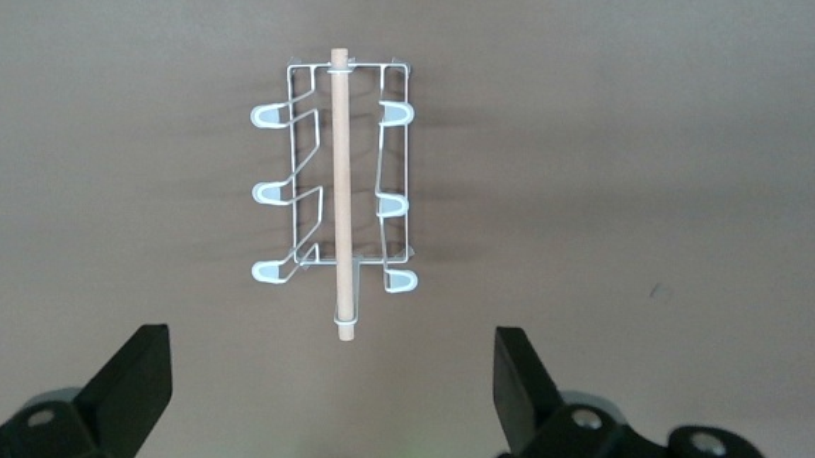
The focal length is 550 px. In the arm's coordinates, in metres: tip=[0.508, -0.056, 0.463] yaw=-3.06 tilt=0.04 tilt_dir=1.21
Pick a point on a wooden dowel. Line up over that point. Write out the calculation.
Wooden dowel: pixel (338, 55)
Where the gripper would land: (364, 157)
Error right in the image ≈ -0.014 m
Error up in the image ≈ 0.106 m
Image right, in the arm's axes = (cos(yaw), sin(yaw)) = (cos(-3.06), sin(-3.06)) = (-0.997, -0.082)
Image up, in the arm's axes = (-sin(yaw), cos(yaw)) = (0.082, -0.997)
Move = error right × image right + error up × image up = -0.014 × (-0.997, -0.082) + 0.106 × (0.082, -0.997) = (0.023, -0.105) m
Goal = tip + move = (0.508, -0.056) + (0.023, -0.105) = (0.531, -0.161) m
Distance to move = √(0.023² + (-0.105)²) = 0.107 m
Lined up to begin with (within 0.02 m)? 0.107 ≥ 0.02, so no
